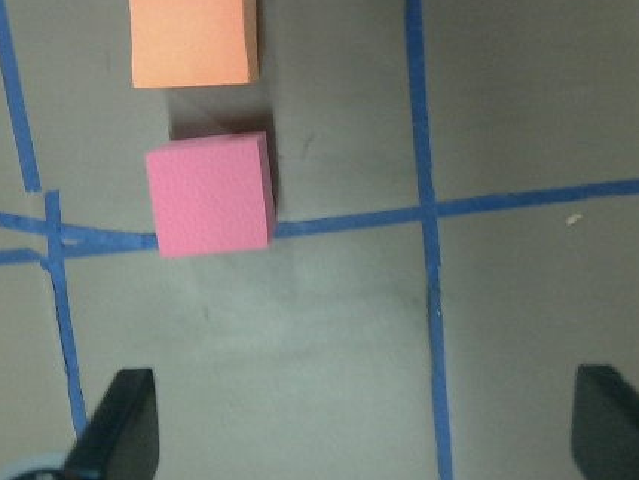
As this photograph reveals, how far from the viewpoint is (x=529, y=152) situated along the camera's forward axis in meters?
0.419

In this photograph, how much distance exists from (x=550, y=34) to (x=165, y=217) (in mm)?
248

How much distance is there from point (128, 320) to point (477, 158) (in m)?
0.241

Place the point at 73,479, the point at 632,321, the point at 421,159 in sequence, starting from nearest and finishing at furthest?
the point at 73,479
the point at 421,159
the point at 632,321

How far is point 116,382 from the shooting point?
13.4cm

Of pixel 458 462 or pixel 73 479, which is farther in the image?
pixel 458 462

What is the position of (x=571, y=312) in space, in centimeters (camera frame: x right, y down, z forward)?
(16.1, 4.6, 44.4)

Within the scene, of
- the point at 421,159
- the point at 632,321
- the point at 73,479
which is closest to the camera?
the point at 73,479

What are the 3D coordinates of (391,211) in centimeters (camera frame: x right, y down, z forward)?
(4.5, -1.8, 42.6)

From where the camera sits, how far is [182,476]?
1.523 ft

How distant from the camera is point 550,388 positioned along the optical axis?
1.496 feet

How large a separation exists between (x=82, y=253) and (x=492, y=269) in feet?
0.843

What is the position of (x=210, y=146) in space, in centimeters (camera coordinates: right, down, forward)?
(-5.9, -5.1, 36.8)

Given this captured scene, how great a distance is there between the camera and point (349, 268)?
17.05 inches

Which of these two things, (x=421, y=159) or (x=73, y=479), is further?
(x=421, y=159)

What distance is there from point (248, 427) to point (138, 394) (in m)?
0.338

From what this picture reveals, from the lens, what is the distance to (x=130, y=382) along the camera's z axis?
0.134 metres

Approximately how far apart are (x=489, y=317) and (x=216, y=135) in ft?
0.678

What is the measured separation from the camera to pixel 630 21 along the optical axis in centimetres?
40.3

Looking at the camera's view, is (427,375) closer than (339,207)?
No

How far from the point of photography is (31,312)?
17.09 inches

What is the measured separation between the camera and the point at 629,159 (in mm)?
421

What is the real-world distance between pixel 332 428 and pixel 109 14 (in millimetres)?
295
